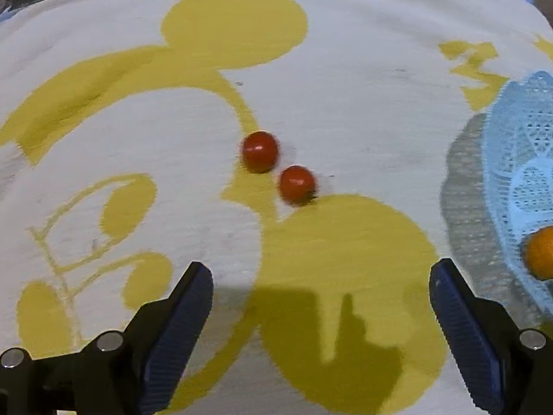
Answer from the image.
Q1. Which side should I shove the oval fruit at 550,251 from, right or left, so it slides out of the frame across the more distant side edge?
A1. Right.

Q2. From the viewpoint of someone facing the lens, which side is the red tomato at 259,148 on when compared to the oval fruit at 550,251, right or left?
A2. Right.

